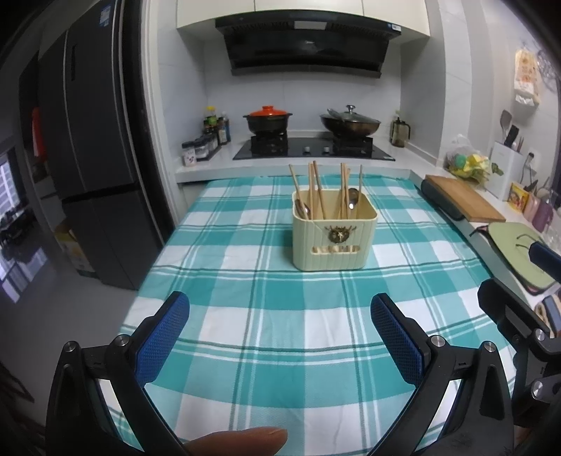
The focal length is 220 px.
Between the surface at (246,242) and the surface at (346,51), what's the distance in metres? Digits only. 1.137
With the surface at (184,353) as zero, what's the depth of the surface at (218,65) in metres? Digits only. 0.713
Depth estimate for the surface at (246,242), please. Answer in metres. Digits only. 0.519
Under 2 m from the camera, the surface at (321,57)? Yes.
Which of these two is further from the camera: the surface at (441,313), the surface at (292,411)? surface at (441,313)
